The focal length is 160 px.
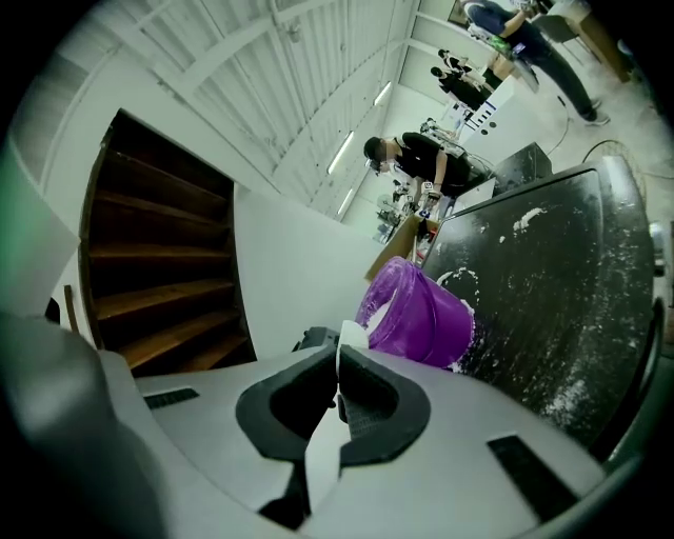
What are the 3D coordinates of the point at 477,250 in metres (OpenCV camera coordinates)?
(0.297, -0.042, 0.281)

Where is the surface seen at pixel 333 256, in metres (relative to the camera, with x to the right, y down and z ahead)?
(-0.070, -0.130, 1.599)

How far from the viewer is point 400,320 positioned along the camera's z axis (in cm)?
18.6

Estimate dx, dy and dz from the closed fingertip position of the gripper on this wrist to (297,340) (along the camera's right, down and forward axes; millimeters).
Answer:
(-439, 692, 1443)

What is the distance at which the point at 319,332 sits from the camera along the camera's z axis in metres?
1.172

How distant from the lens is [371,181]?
544.8 centimetres

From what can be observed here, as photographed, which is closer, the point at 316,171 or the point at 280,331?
the point at 280,331

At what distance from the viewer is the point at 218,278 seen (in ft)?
4.192

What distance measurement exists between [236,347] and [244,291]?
0.562m

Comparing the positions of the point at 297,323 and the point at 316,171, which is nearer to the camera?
the point at 297,323

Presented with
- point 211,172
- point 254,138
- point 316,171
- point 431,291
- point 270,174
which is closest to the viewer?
point 431,291

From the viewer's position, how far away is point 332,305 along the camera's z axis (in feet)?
5.178

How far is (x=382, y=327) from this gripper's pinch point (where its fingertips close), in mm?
106

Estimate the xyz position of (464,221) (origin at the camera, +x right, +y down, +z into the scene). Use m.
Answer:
(0.345, -0.132, 0.366)

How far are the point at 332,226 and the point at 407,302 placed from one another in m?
1.529

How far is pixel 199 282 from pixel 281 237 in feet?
2.787

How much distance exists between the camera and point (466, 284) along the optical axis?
0.908 feet

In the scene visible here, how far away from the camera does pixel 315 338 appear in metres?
1.068

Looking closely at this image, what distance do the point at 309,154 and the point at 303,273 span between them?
2349 mm

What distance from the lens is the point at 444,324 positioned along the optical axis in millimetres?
196

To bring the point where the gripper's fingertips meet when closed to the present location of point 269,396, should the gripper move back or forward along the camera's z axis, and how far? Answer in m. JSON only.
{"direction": "back", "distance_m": 0.056}

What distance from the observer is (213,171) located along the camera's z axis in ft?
3.688

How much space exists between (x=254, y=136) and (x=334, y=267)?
1.740 meters

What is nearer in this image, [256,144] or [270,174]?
[256,144]

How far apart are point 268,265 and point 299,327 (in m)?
0.704

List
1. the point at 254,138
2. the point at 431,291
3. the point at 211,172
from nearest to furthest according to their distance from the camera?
the point at 431,291 → the point at 211,172 → the point at 254,138

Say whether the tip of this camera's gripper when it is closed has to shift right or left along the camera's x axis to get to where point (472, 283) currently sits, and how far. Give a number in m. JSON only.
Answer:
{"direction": "right", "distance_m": 0.268}
